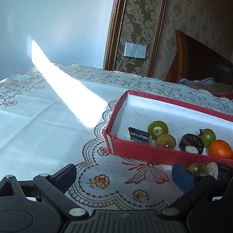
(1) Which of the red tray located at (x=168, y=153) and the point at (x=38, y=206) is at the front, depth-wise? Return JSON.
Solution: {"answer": "point at (x=38, y=206)"}
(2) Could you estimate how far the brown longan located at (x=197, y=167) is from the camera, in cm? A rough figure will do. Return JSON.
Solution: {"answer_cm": 18}
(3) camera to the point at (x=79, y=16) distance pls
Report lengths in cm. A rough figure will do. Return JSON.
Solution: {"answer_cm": 71}
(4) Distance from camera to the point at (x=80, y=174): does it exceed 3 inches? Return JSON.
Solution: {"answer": true}
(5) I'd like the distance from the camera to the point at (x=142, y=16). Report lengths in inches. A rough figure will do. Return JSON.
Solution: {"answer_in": 33}
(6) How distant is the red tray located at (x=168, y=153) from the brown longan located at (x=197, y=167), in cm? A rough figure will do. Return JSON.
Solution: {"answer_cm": 4}
